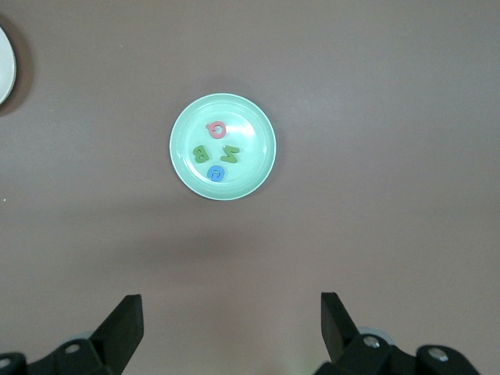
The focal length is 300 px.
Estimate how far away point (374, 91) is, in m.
0.577
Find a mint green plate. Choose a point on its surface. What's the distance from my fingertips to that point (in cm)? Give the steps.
Where the fingertips would meet: pixel (231, 298), depth ~ 16.4 cm
Mint green plate: pixel (223, 140), depth ~ 58.2 cm
Ahead = object depth - fingertip depth = 58.2 - 16.4 = 41.8 cm
Right of the fingertips ~ -4.4 cm
Down from the fingertips ~ -15.3 cm
Total distance = sqrt(ahead**2 + right**2 + down**2) = sqrt(41.8**2 + (-4.4)**2 + (-15.3)**2) = 44.7 cm
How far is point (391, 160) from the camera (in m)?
0.595
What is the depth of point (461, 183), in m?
0.602
